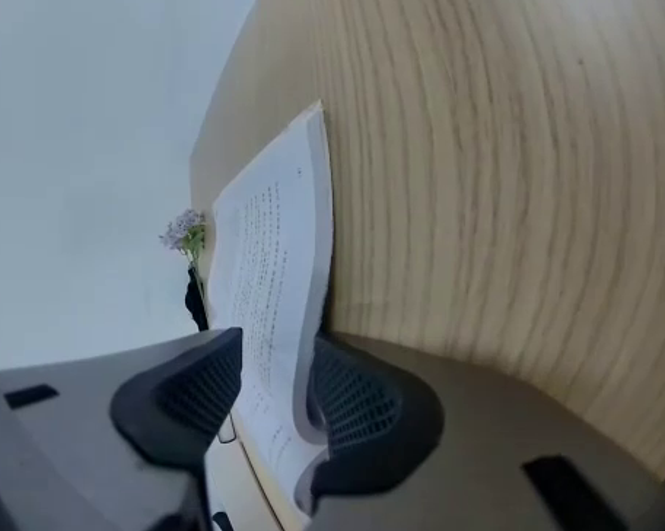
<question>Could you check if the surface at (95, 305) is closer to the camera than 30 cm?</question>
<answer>No</answer>
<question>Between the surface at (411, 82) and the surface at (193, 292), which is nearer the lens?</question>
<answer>The surface at (411, 82)</answer>
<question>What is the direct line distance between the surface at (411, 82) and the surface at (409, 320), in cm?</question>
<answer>8.9 cm</answer>
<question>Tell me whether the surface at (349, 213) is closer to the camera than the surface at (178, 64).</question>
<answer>Yes</answer>
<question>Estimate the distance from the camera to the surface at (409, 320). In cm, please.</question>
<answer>9.3 cm</answer>
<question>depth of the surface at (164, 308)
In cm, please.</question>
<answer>74.6 cm</answer>
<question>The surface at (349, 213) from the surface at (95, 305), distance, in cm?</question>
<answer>102.8 cm</answer>
